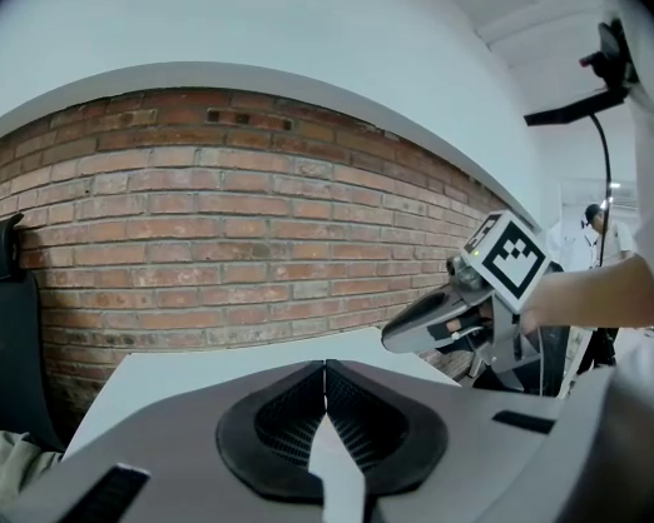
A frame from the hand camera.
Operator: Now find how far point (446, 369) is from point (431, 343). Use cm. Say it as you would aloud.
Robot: one hundred thirty-nine centimetres
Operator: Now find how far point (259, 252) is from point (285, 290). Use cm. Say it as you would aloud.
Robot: thirteen centimetres
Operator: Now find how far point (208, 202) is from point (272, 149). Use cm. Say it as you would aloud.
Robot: twenty-one centimetres
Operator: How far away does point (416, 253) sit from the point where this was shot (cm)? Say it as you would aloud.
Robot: seventy-three centimetres
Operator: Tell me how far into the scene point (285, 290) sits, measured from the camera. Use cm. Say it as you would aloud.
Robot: fifty-three centimetres
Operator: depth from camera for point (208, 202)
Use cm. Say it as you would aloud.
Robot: forty-two centimetres
